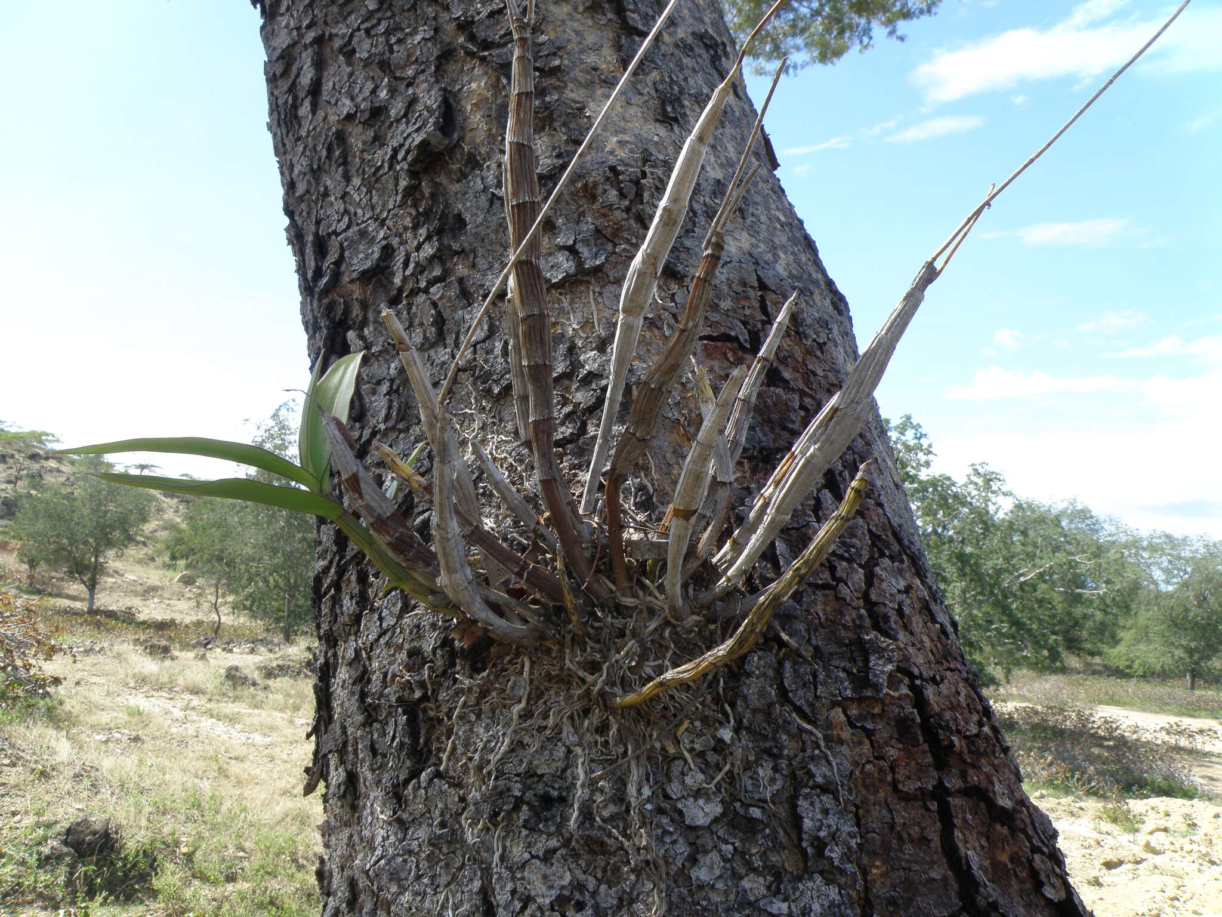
What's the biggest dimension of the green orchid leaf at (x=206, y=451)?
[1] 2.6 centimeters [2] 13.6 centimeters [3] 4.5 centimeters [4] 7.9 centimeters
2

how long is the dried orchid cane at (x=655, y=261)
[1] 117.4 centimeters [2] 27.8 centimeters [3] 241.3 centimeters [4] 57.1 centimeters
2

